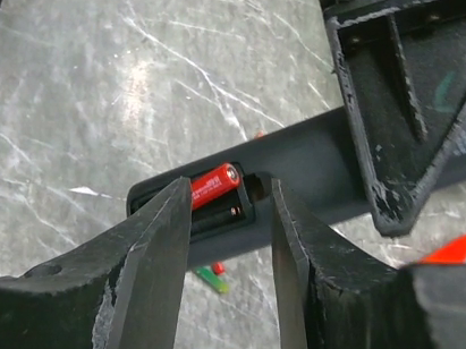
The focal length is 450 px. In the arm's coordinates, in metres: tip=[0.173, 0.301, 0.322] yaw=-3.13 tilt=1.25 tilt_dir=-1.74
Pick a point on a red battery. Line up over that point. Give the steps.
Red battery: pixel (211, 186)
Going straight down, the gripper lands at: (85, 252)
Error right in the image ≈ 0.008 m
Error up in the image ≈ 0.010 m
Image right, in the arm's axes = (cos(yaw), sin(yaw)) = (cos(-3.13), sin(-3.13)) = (-1.000, -0.012)
Image up, in the arm's axes = (-sin(yaw), cos(yaw)) = (0.012, -1.000)
Move = error right × image right + error up × image up = 0.008 × (-1.000, -0.012) + 0.010 × (0.012, -1.000) = (-0.008, -0.010) m
Goal = tip + move = (0.173, 0.301) + (-0.008, -0.010) = (0.165, 0.291) m
Length of the move = √((-0.008)² + (-0.010)²) = 0.013 m
Lined up to begin with (within 0.02 m)? 0.013 < 0.02, so yes
